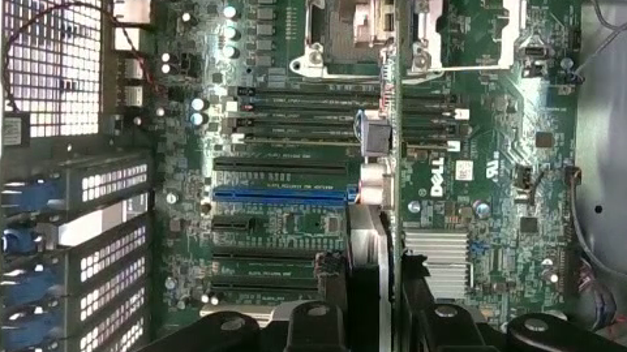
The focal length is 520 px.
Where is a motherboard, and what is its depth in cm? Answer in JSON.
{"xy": [265, 93], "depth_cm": 34.5}
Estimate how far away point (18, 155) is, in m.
0.22
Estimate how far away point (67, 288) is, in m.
0.24
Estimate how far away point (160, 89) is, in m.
0.35
